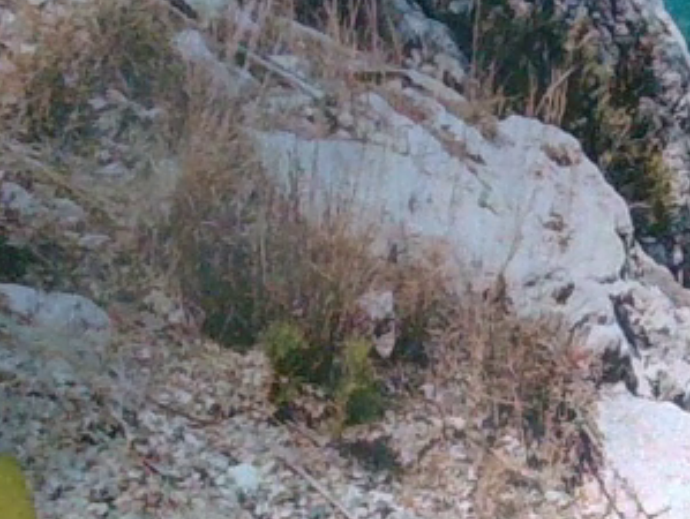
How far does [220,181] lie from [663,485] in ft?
0.281

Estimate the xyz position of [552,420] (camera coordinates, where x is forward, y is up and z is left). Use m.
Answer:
(0.128, -0.023, -0.030)

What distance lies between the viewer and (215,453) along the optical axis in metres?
0.109

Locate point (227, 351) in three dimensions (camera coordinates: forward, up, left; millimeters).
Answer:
(108, -10, 13)

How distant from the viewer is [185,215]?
0.105 metres

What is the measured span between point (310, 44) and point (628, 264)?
5.8cm

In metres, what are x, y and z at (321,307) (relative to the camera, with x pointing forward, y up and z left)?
(0.112, -0.006, 0.003)

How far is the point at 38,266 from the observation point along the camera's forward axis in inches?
3.93

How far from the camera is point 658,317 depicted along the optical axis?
0.442 feet

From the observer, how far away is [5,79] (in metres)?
0.097

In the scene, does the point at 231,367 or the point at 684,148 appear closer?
the point at 231,367

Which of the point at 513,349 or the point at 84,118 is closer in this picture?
the point at 84,118

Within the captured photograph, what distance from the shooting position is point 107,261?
10.2cm

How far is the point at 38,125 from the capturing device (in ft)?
0.323

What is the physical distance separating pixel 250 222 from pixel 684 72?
0.239 ft

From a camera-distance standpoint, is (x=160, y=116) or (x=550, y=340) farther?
(x=550, y=340)

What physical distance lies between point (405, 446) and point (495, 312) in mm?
21

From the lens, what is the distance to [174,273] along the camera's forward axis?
10.5 cm

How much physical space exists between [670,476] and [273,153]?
83mm

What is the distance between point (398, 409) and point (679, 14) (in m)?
0.074

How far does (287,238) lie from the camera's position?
109mm
